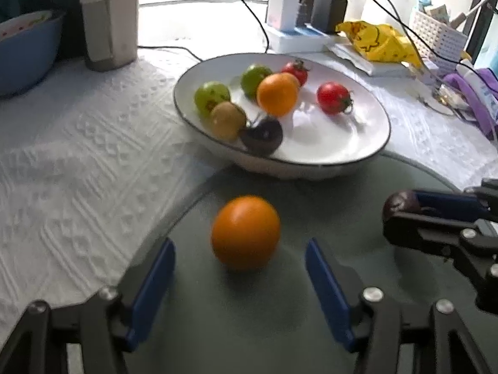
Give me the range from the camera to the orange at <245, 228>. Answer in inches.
Looks like 4.4 in.
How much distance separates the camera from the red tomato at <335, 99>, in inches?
That's 8.2 in.
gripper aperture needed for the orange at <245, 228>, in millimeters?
I'd say 32 mm.
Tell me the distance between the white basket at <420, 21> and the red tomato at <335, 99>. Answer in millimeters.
That's roughly 362 mm.
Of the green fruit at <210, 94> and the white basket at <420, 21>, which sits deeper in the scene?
The white basket is farther.
